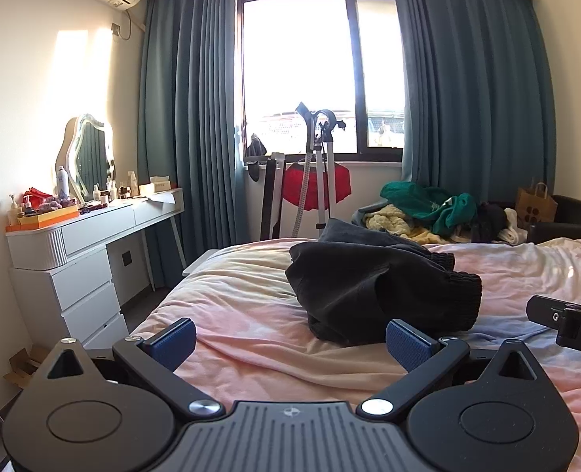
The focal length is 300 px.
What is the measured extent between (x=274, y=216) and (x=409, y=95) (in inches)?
47.05

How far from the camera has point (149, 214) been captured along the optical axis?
1549 millimetres

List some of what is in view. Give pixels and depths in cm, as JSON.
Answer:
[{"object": "dresser", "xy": [91, 260], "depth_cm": 107.4}, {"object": "dark garment", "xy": [380, 288], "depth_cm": 39.5}, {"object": "bed", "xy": [249, 331], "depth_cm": 45.7}]

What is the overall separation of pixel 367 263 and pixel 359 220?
131.0cm

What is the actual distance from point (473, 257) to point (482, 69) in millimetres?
1667

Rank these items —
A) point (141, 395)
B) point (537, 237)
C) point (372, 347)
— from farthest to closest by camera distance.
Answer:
point (537, 237)
point (372, 347)
point (141, 395)

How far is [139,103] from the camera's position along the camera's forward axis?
1.88 m

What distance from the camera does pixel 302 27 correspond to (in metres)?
1.85

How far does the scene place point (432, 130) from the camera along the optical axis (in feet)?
5.49

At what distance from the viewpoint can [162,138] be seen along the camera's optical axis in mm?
1924

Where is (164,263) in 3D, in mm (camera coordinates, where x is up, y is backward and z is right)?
(-201, -2102, -963)

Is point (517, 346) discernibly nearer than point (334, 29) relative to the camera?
Yes

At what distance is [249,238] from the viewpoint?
6.854 feet

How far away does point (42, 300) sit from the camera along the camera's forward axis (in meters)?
0.88

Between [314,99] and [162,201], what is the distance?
1270mm

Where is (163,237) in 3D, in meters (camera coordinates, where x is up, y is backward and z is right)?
(-0.005, -2.044, -0.939)

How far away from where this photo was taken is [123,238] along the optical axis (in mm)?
1831

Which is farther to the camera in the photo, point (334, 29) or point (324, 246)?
point (334, 29)
